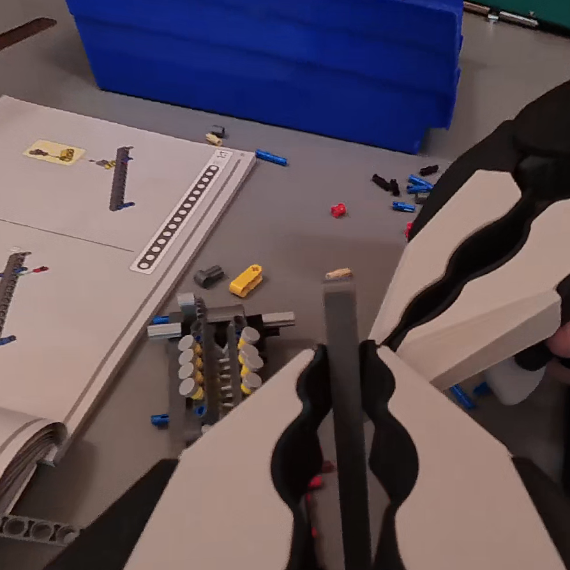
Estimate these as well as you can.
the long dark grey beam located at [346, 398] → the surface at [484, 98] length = 19.5 inches
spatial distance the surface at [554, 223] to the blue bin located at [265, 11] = 12.3 inches
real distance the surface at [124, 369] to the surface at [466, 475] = 8.4 inches
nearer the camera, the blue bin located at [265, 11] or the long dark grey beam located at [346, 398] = the long dark grey beam
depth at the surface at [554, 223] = 6.2 inches
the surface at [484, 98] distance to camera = 21.4 inches
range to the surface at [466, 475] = 3.3 inches
